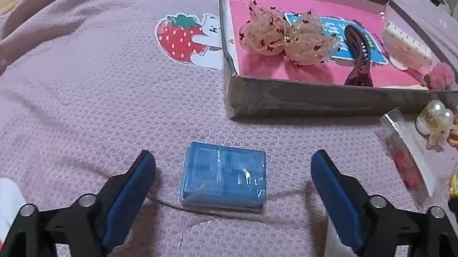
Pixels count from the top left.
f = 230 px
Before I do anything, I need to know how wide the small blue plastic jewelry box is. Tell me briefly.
Close to 0.042 m.
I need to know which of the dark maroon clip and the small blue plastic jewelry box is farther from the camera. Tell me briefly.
Farther: the dark maroon clip
